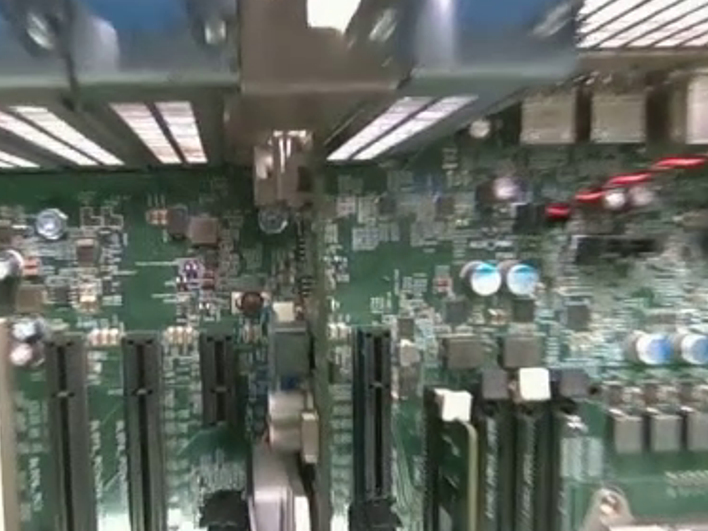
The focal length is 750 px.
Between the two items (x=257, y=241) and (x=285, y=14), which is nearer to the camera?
(x=285, y=14)

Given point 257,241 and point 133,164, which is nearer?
point 133,164

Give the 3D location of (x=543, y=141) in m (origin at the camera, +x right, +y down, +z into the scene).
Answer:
(0.047, -0.031, 0.197)

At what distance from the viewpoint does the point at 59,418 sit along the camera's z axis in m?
0.192

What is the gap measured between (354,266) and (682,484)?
11.3cm

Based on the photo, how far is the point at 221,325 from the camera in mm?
200

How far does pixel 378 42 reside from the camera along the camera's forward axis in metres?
0.095

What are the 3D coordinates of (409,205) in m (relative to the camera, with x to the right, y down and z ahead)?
(0.014, -0.016, 0.206)

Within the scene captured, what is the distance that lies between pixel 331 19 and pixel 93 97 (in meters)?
0.032

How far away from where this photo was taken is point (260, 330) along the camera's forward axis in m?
0.201

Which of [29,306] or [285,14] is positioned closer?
[285,14]

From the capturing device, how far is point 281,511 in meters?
0.127

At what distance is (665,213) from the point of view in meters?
0.217

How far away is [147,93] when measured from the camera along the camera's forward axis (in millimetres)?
96

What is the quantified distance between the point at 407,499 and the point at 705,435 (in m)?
0.083

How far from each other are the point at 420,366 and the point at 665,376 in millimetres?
70

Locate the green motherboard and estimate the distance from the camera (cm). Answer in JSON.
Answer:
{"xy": [130, 275], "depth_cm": 19.5}

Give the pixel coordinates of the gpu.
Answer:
(283, 475)

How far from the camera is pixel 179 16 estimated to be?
8.6cm
